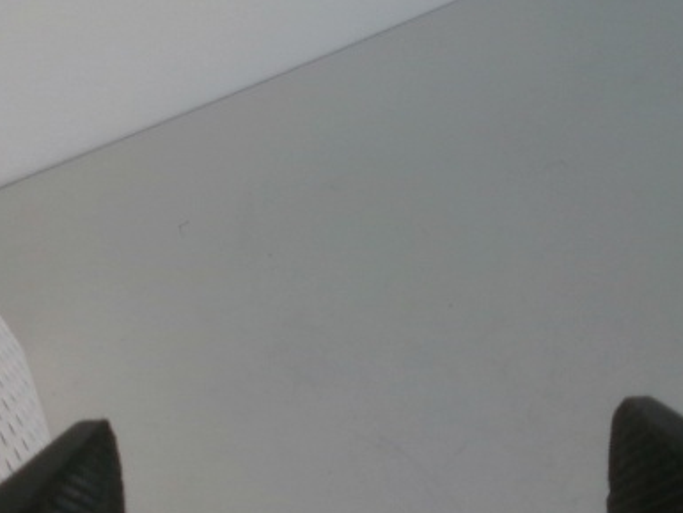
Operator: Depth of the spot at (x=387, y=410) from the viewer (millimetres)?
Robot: 470
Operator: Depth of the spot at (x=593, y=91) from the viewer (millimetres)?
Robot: 599
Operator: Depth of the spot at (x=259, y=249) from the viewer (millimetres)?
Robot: 564
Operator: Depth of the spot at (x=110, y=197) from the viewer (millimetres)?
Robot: 620
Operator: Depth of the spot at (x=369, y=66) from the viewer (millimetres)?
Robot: 665
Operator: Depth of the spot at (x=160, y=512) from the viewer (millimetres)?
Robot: 453
